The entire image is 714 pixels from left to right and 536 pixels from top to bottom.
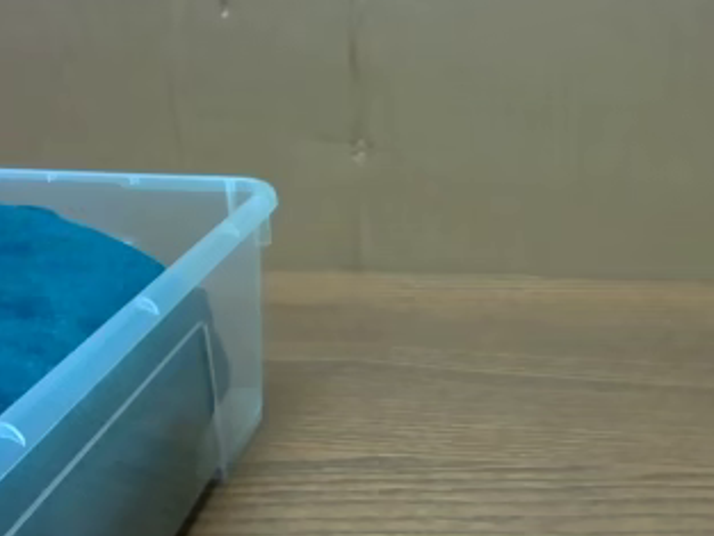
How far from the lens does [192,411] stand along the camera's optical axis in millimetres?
352

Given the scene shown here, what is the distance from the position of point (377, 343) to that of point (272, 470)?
15.0 cm

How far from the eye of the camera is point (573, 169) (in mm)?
592

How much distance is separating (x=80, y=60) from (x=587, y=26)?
1.315 ft

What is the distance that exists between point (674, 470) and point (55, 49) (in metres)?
0.56

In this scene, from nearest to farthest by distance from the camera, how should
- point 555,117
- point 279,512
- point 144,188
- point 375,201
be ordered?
point 279,512, point 144,188, point 555,117, point 375,201

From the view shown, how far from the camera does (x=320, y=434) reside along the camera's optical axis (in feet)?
1.42

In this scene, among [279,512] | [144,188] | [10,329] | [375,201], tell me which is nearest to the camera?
[10,329]

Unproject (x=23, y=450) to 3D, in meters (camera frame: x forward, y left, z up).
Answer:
(0.212, 0.091, -0.051)

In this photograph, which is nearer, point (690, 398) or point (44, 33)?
point (690, 398)

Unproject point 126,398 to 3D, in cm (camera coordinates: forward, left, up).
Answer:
(28.5, 8.5, -4.9)

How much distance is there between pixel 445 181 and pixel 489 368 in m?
0.19

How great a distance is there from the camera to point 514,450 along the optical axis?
15.97 inches

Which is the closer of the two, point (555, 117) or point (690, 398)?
point (690, 398)

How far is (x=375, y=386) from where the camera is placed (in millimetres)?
477

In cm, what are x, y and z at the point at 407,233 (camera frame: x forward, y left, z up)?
(63.6, -4.5, 2.8)

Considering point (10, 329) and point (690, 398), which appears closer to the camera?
point (10, 329)

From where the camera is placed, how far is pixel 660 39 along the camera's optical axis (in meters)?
0.55

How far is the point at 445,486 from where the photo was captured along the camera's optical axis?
0.38 meters

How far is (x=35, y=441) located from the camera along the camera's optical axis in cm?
21.7

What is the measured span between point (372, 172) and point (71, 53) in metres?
0.26

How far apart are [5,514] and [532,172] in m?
0.47

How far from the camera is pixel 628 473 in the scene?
0.38m
